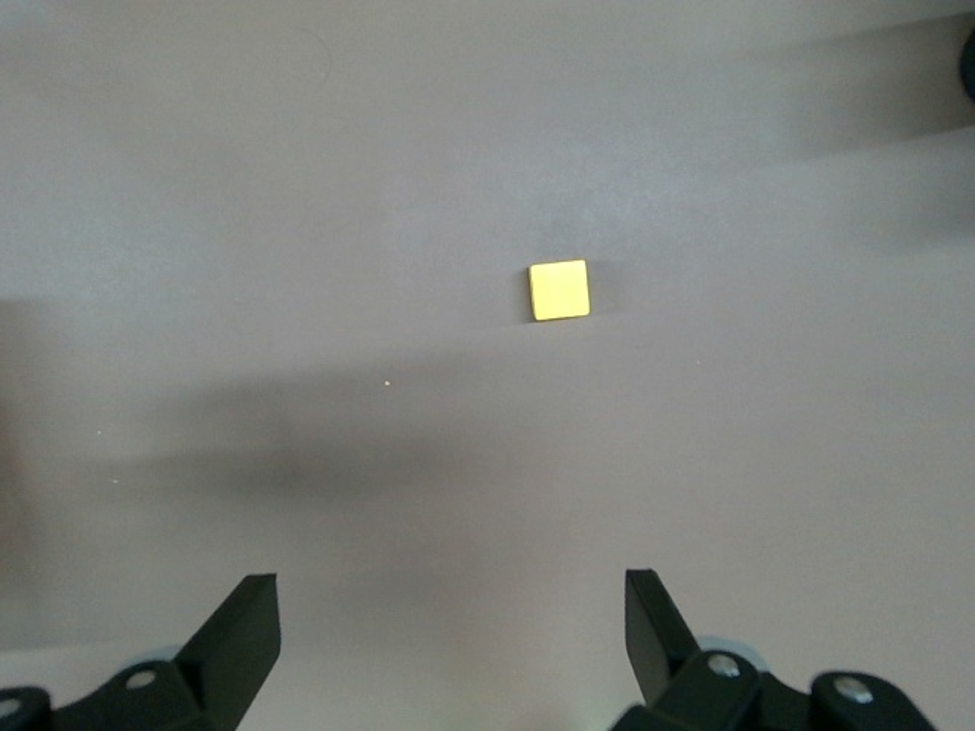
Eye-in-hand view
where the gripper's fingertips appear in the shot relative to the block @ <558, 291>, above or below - below
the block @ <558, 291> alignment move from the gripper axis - right 7 cm, up 9 cm
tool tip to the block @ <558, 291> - 39 cm
